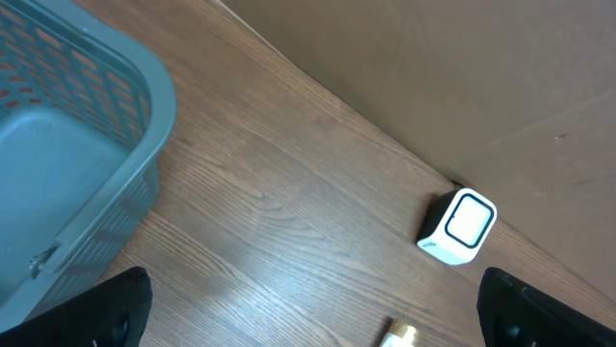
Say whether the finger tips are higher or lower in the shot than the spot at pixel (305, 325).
higher
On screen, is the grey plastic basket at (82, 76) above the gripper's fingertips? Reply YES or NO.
YES
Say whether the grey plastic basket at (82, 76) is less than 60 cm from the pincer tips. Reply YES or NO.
YES
